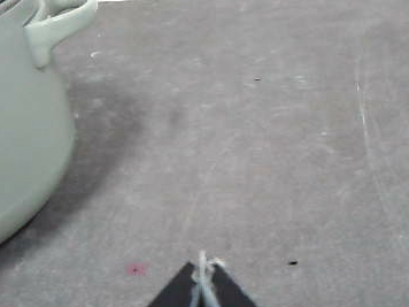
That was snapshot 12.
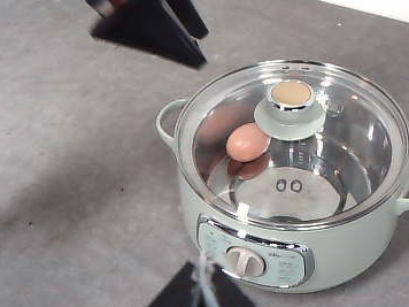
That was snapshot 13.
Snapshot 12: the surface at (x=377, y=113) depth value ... 419 mm
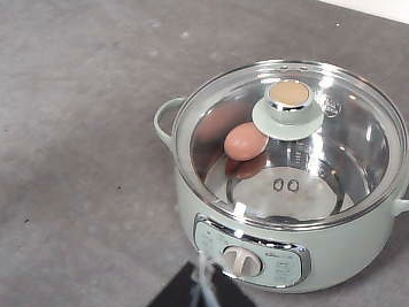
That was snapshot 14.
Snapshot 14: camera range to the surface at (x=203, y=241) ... 516 mm
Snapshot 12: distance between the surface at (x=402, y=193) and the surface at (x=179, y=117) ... 189 mm
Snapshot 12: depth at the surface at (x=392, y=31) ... 568 mm
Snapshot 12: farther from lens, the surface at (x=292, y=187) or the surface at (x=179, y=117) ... the surface at (x=179, y=117)
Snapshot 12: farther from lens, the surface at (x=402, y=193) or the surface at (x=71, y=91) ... the surface at (x=71, y=91)
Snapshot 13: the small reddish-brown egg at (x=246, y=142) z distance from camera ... 607 mm
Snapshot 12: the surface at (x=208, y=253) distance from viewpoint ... 296 mm
